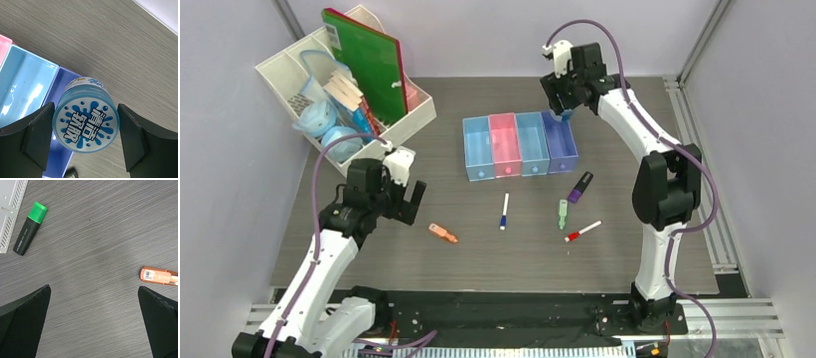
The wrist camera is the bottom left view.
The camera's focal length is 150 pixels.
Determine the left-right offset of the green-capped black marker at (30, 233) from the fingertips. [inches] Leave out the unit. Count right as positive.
-4.9
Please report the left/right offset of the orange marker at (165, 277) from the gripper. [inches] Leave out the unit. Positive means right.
4.5
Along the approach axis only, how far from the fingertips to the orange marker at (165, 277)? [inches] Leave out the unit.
2.5
